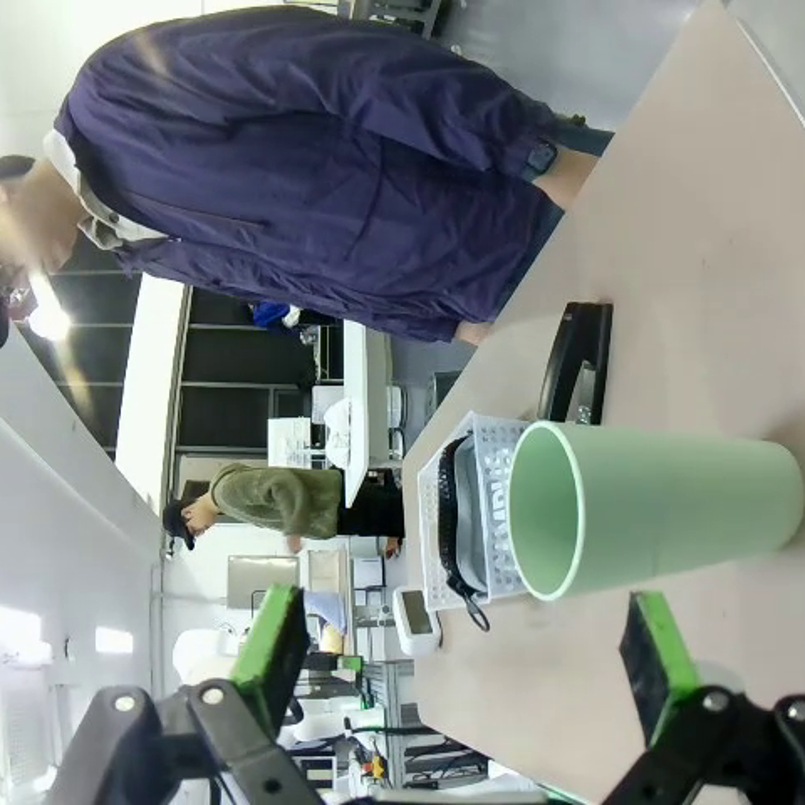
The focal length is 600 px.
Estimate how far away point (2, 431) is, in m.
2.427
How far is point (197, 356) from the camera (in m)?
5.213
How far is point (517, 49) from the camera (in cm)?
261.8
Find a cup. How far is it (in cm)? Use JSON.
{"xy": [656, 510], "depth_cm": 25.7}
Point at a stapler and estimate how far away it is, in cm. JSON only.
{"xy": [576, 364], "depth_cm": 51.8}
